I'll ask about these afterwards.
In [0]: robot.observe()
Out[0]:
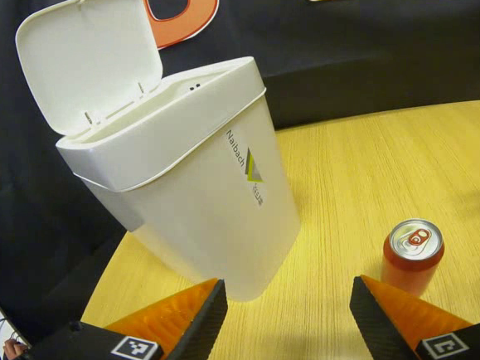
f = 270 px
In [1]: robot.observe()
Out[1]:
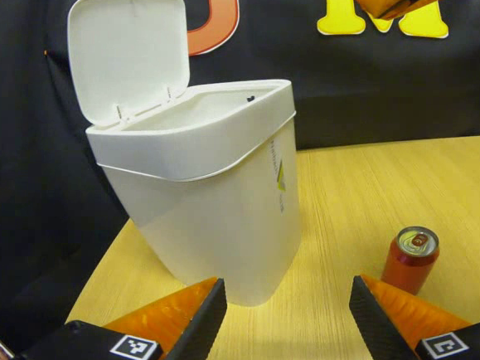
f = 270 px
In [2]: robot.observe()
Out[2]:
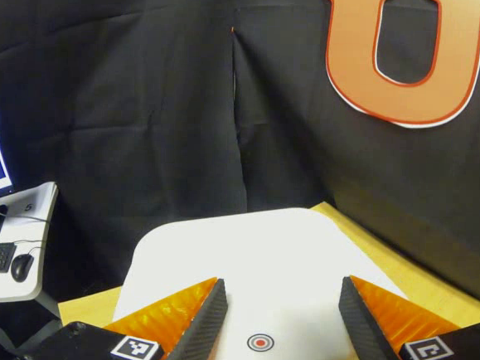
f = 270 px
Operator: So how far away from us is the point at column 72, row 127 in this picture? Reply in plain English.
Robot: 0.665 meters.
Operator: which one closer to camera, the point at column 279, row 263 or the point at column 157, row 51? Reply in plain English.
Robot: The point at column 279, row 263 is closest.
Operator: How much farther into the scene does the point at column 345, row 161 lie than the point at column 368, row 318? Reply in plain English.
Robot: That's about 0.408 meters.
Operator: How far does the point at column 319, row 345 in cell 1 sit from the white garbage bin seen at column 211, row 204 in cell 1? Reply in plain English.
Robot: That's roughly 0.233 meters.
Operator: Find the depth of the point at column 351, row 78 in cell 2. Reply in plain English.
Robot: The point at column 351, row 78 in cell 2 sits about 0.417 meters away.
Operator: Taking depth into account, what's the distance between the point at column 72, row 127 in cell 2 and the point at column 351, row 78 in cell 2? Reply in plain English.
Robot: The distance is about 0.750 meters.
